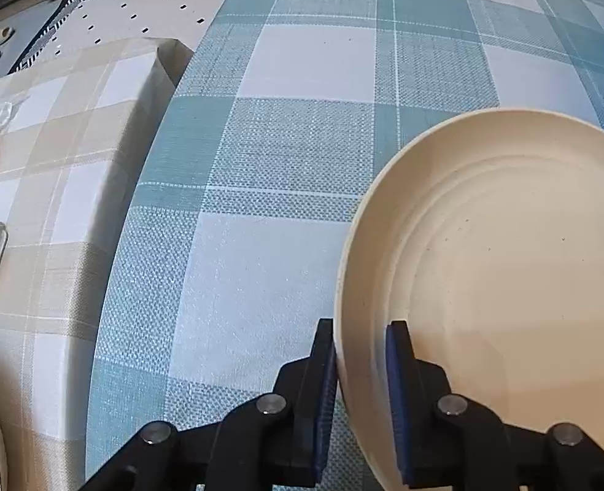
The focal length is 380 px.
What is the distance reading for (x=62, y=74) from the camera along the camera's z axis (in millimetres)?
347

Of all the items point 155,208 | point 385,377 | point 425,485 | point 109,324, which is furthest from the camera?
point 155,208

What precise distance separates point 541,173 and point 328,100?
0.11m

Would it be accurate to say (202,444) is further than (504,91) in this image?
No

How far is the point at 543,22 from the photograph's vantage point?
0.21 meters

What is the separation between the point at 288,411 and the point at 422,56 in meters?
0.19

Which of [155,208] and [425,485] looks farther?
[155,208]

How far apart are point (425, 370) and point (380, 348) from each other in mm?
33

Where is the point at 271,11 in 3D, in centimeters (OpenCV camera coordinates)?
(-2.6, -15.4, 21.6)

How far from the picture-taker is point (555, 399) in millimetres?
105

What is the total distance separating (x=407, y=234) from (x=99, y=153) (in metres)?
0.27

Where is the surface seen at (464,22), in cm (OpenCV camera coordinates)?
(10.4, -15.1, 20.3)

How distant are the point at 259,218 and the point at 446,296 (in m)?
0.08

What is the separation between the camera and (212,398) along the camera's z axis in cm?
12.3

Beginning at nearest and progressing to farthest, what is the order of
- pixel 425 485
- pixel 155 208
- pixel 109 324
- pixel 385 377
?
1. pixel 425 485
2. pixel 385 377
3. pixel 109 324
4. pixel 155 208

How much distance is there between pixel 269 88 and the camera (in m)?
0.18

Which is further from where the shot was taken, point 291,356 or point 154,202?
point 154,202

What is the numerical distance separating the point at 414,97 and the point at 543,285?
0.360ft

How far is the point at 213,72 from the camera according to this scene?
19.2cm

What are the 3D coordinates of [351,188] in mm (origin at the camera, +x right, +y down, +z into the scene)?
(20, -23, 153)

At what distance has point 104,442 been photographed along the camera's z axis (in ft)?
0.39

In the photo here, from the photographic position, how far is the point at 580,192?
133mm

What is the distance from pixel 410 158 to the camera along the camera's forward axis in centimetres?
13.2
